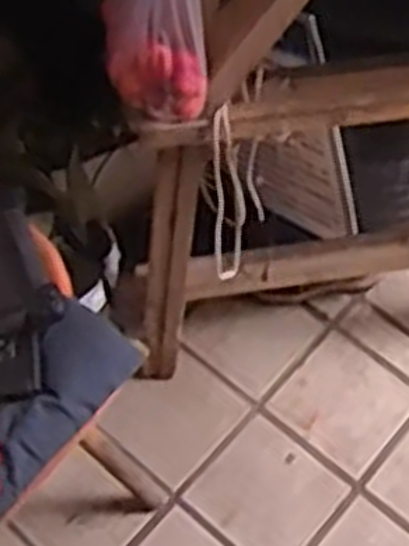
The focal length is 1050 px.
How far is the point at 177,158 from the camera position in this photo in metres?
1.477

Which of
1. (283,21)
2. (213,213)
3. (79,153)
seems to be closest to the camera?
(283,21)

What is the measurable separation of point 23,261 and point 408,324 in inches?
33.08

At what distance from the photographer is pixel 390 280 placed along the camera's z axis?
1958 millimetres

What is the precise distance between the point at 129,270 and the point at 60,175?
19.9 centimetres

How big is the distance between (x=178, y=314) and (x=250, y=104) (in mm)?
465

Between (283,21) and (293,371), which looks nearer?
(283,21)

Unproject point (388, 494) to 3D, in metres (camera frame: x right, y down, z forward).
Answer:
(0.304, 0.364, 1.781)

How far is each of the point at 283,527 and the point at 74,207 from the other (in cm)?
62.2

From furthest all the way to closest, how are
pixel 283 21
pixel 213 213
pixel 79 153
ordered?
pixel 79 153, pixel 213 213, pixel 283 21

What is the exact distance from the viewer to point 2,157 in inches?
70.94

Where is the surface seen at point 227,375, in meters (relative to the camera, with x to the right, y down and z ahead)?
(0.041, 0.181, 1.896)

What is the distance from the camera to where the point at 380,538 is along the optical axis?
1.740m

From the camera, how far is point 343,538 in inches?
68.71

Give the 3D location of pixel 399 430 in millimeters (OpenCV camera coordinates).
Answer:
(335, 267, 1839)

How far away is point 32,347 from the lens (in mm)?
1375

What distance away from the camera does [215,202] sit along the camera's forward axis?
1535mm

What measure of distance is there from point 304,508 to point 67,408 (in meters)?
0.564

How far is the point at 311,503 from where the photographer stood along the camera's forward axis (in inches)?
69.78

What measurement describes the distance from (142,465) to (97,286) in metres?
0.300

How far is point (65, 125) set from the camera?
1844mm

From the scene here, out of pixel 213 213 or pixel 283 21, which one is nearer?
pixel 283 21
